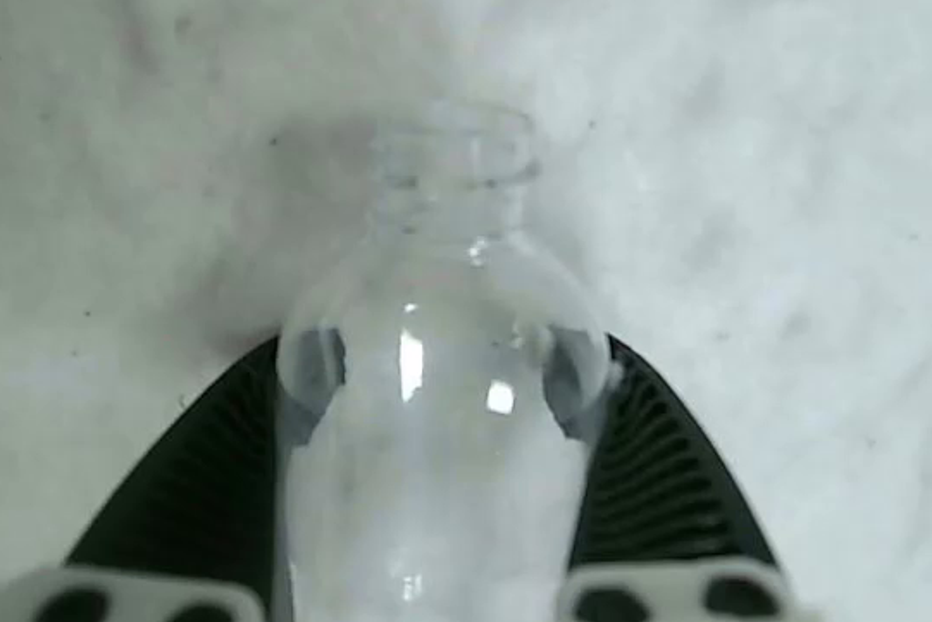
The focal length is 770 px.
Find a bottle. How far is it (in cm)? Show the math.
Pixel: (443, 364)
Edges: (281, 388), (603, 388)
Span in pixels = 603 − 281 = 322 px
Actual span ≈ 5.5 cm
Distance = focal length × actual span ÷ span in pixels = 770 × 5.5 ÷ 322 = 13.2 cm
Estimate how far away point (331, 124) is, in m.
0.127
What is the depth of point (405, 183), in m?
0.133
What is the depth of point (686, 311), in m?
0.141
